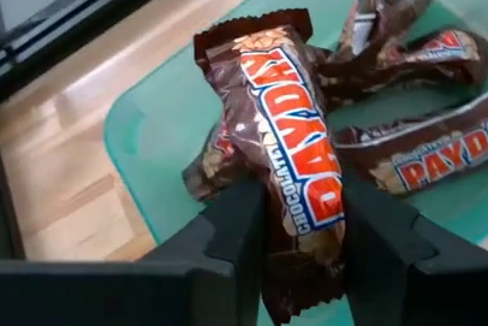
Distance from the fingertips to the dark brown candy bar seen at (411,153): 71 mm.
